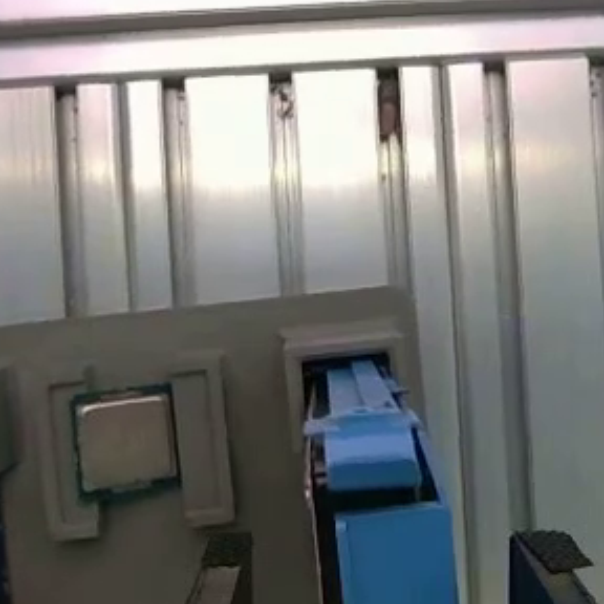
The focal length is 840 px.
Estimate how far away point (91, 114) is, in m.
0.31
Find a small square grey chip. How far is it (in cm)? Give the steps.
Location: (122, 428)
Endpoints: (75, 445), (173, 436)
Span in pixels = sqrt((173 - 75)^2 + (445 - 436)^2) = 98 px
Actual span: about 3.3 cm
Distance = focal length * actual span / span in pixels = 840 * 3.3 / 98 = 28.3 cm
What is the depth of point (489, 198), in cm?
31.1
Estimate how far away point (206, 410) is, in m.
0.29
